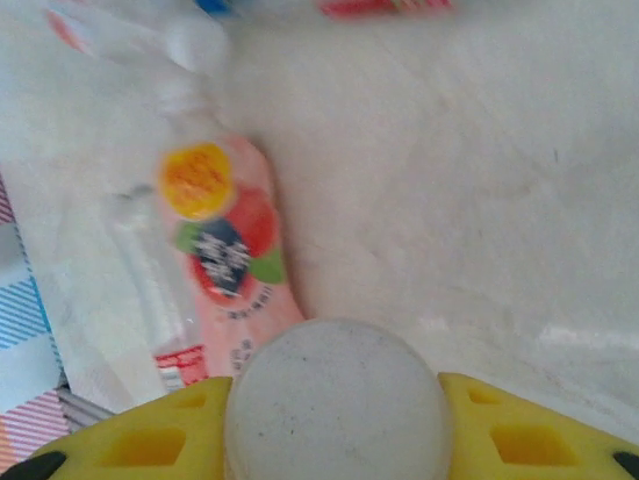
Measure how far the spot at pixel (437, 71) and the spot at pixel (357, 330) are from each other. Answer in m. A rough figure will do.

It's about 0.16 m.

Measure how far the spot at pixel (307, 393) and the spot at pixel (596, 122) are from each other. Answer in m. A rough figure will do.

It's about 0.16 m.

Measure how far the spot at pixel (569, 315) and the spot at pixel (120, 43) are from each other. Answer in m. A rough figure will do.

It's about 0.29 m.

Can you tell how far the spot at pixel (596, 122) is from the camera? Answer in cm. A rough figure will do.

Depth: 17 cm.

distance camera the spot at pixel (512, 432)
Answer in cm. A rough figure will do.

About 7 cm.

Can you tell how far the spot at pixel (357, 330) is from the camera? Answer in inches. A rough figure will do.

The spot at pixel (357, 330) sits about 3 in away.

